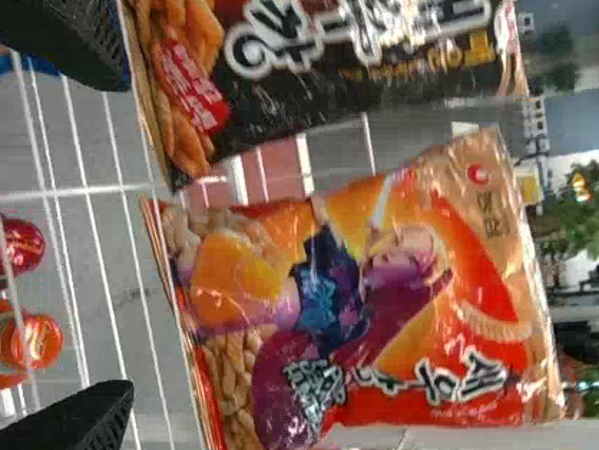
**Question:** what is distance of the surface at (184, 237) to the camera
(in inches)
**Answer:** 12.5 inches

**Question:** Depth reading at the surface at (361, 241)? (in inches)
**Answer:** 12.0 inches

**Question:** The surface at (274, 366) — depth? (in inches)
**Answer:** 12.5 inches

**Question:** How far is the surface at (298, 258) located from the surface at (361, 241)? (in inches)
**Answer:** 1.5 inches

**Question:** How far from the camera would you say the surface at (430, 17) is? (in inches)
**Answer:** 11.0 inches

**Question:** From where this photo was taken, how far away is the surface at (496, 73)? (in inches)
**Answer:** 11.6 inches

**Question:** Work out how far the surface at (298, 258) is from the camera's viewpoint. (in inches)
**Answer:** 12.4 inches

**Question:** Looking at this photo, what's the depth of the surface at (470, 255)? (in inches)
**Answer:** 11.7 inches

